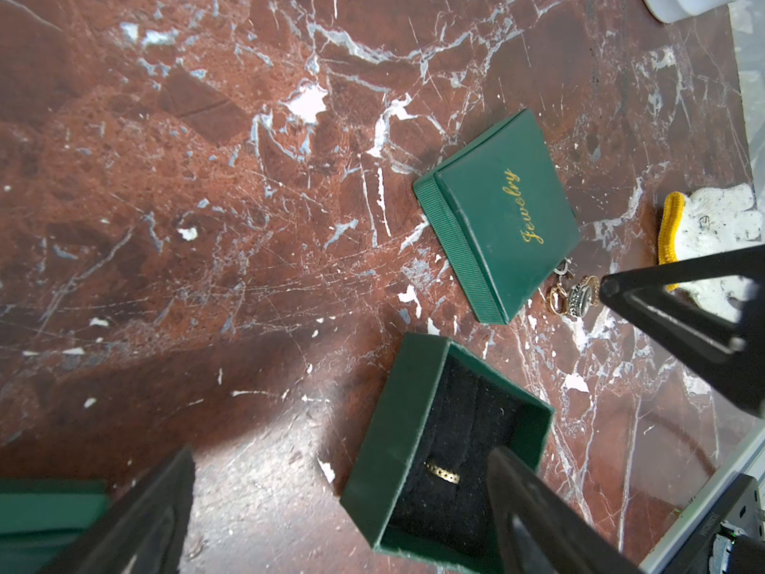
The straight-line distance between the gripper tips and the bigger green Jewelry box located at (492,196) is 0.142 meters.
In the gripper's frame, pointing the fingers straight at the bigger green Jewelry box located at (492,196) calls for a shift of 0.078 meters to the right and 0.048 meters up.
